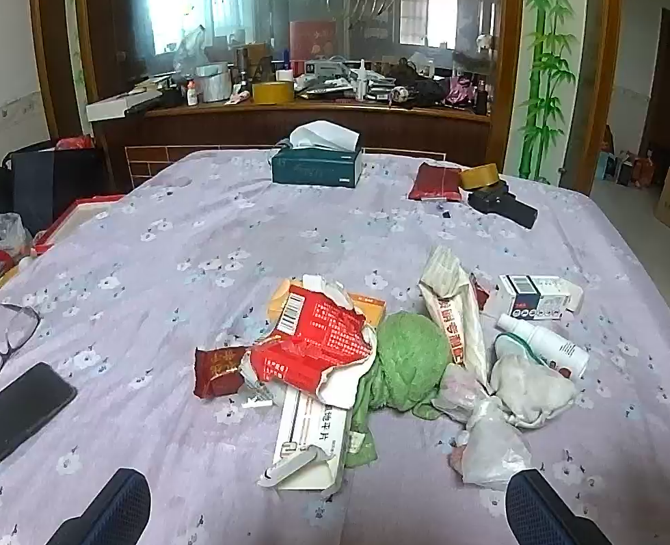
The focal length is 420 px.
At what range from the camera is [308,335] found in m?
0.299

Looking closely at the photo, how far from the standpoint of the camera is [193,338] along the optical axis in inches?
14.94

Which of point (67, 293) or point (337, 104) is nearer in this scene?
point (67, 293)

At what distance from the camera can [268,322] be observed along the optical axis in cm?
40.1

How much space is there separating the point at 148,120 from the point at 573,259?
115.0 centimetres

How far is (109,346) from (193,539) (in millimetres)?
229

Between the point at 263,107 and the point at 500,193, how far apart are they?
0.627m

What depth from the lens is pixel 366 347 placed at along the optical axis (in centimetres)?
27.7

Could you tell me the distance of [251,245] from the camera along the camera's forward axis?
532mm

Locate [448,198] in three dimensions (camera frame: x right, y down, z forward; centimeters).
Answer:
(18.1, -12.3, 65.4)

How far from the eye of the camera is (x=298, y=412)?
27.1 centimetres

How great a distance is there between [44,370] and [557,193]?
0.873m

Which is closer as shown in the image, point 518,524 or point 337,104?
point 518,524

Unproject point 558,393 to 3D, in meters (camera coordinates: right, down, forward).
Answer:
(0.162, 0.081, 0.263)

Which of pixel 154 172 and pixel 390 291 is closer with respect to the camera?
pixel 390 291

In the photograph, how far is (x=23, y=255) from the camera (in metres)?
0.933

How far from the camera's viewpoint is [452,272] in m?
0.314

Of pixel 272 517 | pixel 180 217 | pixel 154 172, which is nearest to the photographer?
pixel 272 517

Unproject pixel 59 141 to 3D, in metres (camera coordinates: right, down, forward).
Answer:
(-0.904, -0.484, 1.148)

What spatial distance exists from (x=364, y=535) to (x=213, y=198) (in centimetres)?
57.8

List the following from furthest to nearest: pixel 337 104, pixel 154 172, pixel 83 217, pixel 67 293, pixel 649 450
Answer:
1. pixel 154 172
2. pixel 83 217
3. pixel 337 104
4. pixel 67 293
5. pixel 649 450

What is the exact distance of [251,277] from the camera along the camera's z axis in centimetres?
46.8

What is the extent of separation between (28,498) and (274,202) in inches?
20.77
